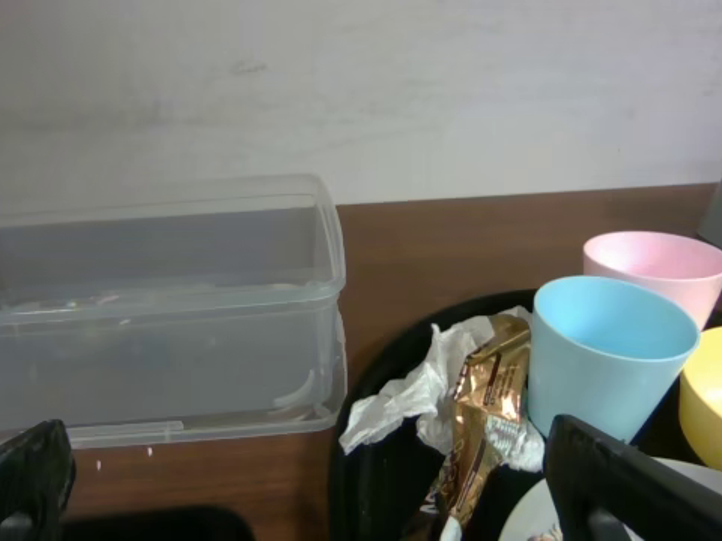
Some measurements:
To bring the fingertips to the round black tray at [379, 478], the gripper must move two inches right, six inches down and five inches forward.
Measured from the fingertips, the light-blue cup is eleven inches away.
